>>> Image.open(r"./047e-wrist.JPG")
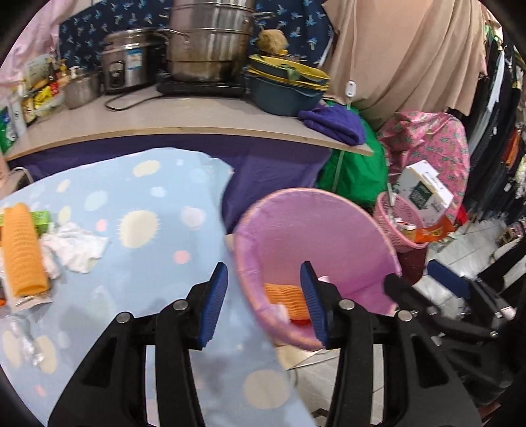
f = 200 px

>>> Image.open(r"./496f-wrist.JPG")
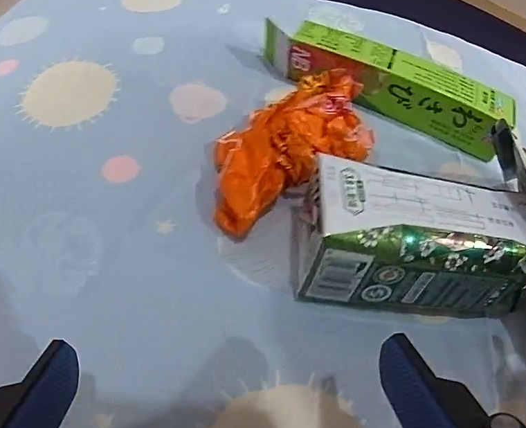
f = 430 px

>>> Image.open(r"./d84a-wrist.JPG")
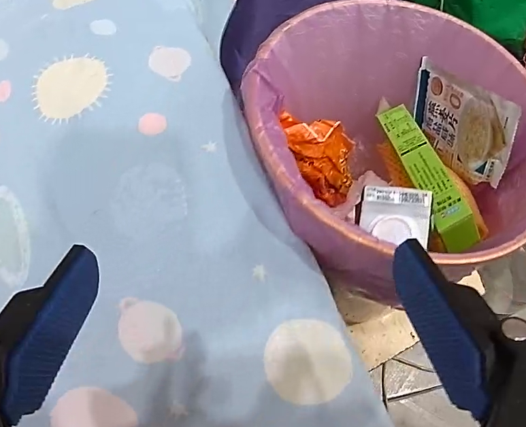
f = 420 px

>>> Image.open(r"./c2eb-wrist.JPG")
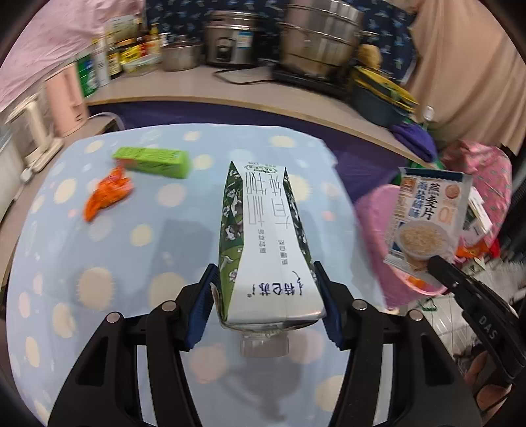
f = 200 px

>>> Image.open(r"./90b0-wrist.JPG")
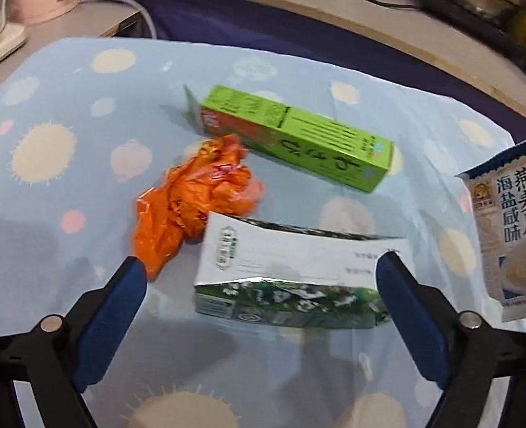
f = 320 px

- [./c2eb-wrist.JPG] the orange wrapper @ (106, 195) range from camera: 9 in
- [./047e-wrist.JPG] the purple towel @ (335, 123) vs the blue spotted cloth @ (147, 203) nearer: the blue spotted cloth
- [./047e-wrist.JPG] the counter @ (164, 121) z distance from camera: 15 in
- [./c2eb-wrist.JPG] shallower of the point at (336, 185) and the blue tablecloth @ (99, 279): the blue tablecloth @ (99, 279)
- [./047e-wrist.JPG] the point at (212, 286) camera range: 4 in
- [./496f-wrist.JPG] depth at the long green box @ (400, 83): 9 in
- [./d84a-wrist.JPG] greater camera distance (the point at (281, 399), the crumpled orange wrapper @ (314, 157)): the crumpled orange wrapper @ (314, 157)
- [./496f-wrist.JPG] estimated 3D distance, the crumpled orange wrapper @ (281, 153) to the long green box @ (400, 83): 4 in
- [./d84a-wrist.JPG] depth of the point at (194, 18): 14 in
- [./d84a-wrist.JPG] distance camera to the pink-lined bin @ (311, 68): 13 in
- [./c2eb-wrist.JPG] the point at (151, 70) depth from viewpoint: 24 in
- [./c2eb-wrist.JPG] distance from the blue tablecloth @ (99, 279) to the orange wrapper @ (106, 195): 5 in
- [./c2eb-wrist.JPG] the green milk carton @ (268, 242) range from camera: 4 in
